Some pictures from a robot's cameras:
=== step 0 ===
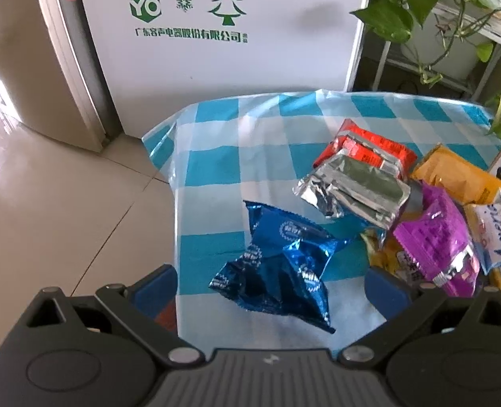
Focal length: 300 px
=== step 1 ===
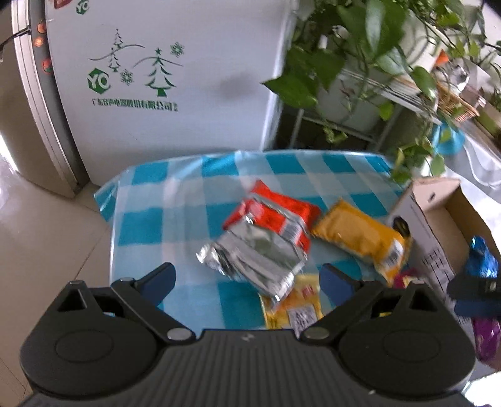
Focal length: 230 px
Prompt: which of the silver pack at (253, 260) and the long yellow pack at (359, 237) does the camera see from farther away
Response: the long yellow pack

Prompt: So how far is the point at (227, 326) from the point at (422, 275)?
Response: 9.9 inches

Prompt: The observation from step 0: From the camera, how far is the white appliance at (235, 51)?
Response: 16.1 inches

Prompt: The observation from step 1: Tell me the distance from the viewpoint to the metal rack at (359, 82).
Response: 11.1 inches

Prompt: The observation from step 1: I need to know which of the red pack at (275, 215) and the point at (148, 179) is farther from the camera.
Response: the point at (148, 179)

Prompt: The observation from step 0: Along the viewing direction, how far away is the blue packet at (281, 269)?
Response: 7.3 inches

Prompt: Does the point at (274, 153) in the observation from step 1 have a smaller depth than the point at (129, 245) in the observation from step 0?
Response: yep

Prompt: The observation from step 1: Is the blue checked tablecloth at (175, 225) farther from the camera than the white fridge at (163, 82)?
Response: nope

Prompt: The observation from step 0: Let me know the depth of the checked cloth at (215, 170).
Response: 11.9 inches

